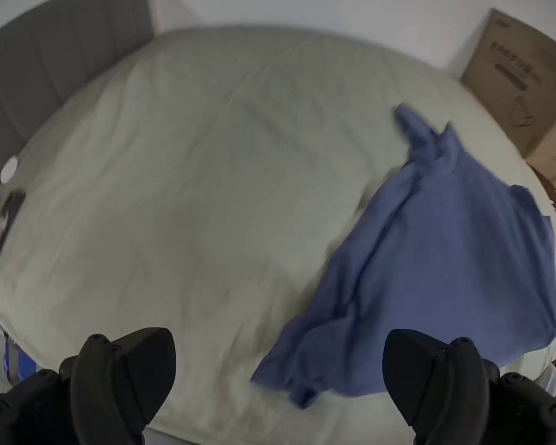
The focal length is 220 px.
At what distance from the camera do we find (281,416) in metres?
0.129

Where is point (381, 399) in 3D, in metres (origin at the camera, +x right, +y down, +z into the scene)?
(0.088, 0.151, 0.136)

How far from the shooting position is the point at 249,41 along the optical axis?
1.626 ft

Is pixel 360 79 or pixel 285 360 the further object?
pixel 360 79

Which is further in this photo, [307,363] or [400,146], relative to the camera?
[400,146]

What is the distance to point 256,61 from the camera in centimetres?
40.6

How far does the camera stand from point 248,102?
0.314 metres

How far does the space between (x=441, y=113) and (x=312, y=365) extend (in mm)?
539

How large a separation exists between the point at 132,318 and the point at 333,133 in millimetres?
317

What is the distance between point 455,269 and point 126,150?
44.3cm

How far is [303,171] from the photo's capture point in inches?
9.69

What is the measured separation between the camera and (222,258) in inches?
7.53

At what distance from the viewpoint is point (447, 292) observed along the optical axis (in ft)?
0.597

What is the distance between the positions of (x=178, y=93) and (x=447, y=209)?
0.457 m

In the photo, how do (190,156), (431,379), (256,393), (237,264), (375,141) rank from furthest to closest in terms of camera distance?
1. (375,141)
2. (190,156)
3. (237,264)
4. (256,393)
5. (431,379)

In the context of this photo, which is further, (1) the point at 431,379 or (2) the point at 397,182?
(2) the point at 397,182

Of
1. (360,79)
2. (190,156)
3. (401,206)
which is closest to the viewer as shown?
(401,206)

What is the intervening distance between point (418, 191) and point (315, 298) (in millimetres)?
182

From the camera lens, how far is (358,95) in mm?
355

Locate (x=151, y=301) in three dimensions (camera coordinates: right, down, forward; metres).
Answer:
(-0.110, 0.068, 0.166)

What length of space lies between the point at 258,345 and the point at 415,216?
0.206 m

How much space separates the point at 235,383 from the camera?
14.0cm

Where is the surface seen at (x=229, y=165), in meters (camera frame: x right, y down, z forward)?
(-0.056, -0.065, 0.246)
